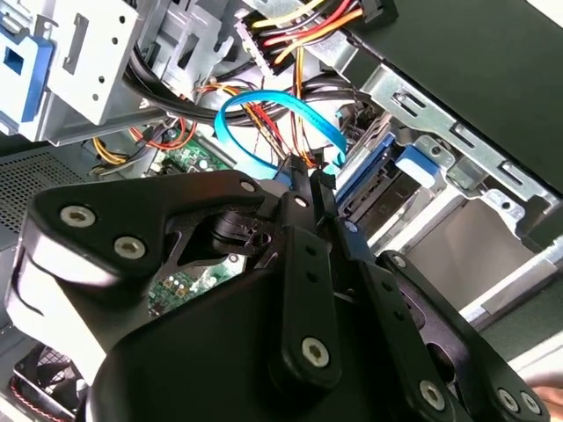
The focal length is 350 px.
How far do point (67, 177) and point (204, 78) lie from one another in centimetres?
18.5

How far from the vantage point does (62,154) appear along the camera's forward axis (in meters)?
0.359

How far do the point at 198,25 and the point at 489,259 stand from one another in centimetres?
24.3

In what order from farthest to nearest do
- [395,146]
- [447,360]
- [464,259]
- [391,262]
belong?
[464,259] > [395,146] > [391,262] > [447,360]

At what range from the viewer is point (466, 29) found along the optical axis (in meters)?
0.111

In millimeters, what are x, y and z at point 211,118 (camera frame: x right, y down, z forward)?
(-53, -70, 267)

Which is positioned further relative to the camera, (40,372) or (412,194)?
(40,372)

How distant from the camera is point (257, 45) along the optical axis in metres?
0.132

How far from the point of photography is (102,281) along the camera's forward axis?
0.065m

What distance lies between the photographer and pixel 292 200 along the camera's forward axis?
0.121 meters

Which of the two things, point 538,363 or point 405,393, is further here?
point 538,363

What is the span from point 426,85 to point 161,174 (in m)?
0.275

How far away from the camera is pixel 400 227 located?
164mm

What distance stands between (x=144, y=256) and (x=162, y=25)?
0.301m

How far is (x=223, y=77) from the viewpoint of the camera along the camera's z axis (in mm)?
310

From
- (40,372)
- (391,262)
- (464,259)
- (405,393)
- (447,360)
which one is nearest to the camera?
(405,393)

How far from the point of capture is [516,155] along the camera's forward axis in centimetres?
12.0

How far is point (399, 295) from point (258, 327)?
0.042 meters

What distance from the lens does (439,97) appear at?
0.395 ft

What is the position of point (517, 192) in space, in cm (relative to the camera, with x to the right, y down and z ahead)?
(8.8, -0.6, 12.8)

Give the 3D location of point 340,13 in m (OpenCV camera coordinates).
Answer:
(0.020, -0.063, 0.111)

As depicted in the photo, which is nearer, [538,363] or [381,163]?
[381,163]

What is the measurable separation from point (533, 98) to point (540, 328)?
0.091 m
